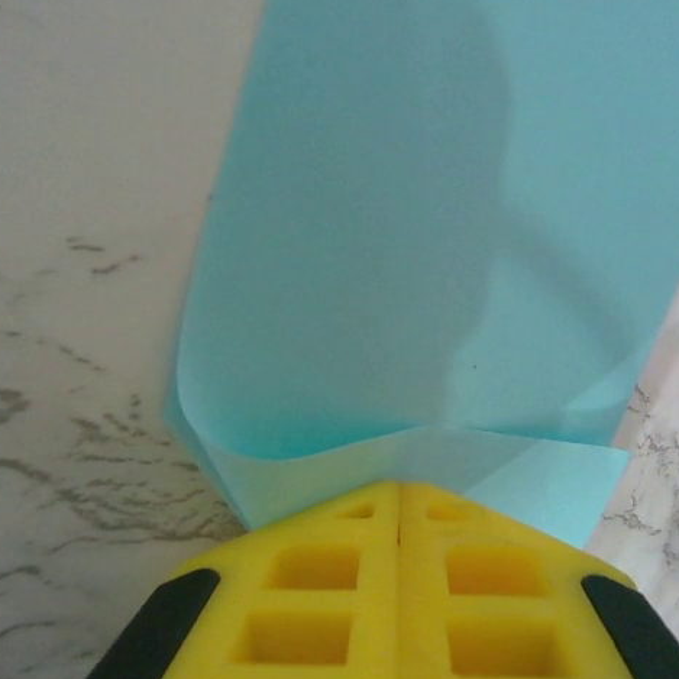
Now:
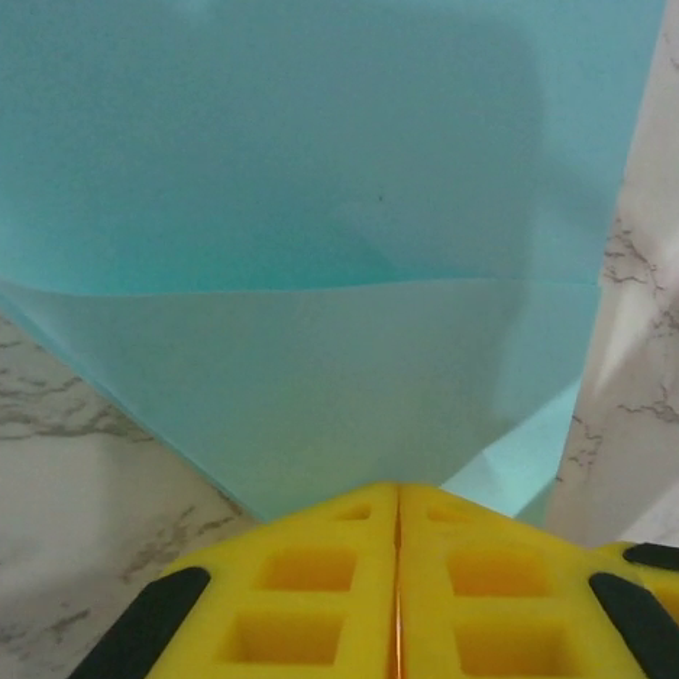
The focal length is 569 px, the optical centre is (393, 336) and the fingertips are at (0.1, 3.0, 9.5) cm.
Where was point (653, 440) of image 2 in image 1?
[617, 543]
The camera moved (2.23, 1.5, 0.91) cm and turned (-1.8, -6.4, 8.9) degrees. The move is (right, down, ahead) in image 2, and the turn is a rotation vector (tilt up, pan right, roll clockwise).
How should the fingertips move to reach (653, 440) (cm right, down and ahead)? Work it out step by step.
Same point in image 1: (617, 543)
Lens distortion: small
Without the rotation = (617, 543) rotated by (1.8, 6.4, -8.9) degrees = (721, 490)
Parallax in x = 721 - 653 = 68 px
Pixels from centre = 721 - 393 = 328 px
Depth = (focal length * move right - pixels from centre * move ahead) / parallax = (569 * 2.23 - 328 * 0.91) / 68 = (1268.87 - 298.48) / 68 = 970.39 / 68 = 14.3 cm
Right of the camera = (x - centre x) * depth / focal length = (653 - 393) * 14.3 / 569 = 6.5 cm
Down from the camera = (y - centre y) * depth / focal length = (440 - 336) * 14.3 / 569 = 2.6 cm
Offset = (right, down, depth) - fingertips = (6.5, 2.6, 14.3) - (0.1, 3.0, 9.5) = (6.4, -0.4, 4.8) cm
Between the fingers? no
